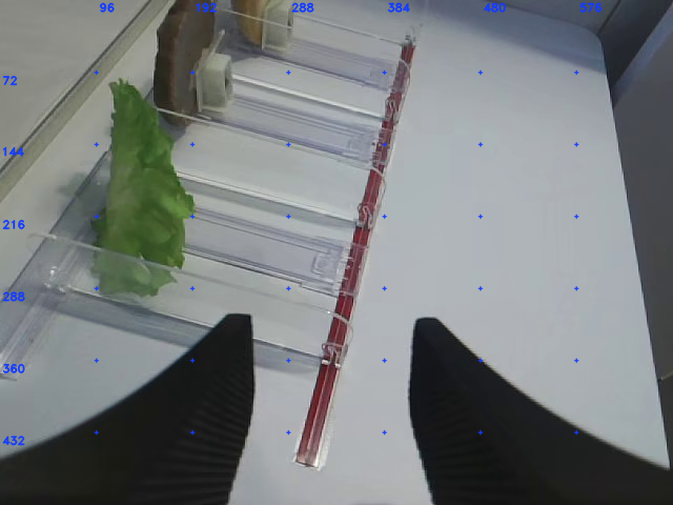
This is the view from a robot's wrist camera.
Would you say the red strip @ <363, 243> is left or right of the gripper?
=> For the red strip @ <363, 243>, it's right.
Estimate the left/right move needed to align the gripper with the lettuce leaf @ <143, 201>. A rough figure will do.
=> It's 10 centimetres left.
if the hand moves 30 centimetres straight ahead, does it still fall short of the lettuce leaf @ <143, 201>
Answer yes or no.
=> No.
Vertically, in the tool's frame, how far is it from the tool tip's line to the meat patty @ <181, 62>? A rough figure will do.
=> Approximately 5 centimetres up.
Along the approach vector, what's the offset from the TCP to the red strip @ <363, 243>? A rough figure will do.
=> The red strip @ <363, 243> is 22 centimetres ahead.
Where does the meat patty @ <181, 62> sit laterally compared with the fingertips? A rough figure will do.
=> Best guess: 10 centimetres left.
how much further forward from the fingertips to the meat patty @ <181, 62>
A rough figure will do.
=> 24 centimetres ahead.
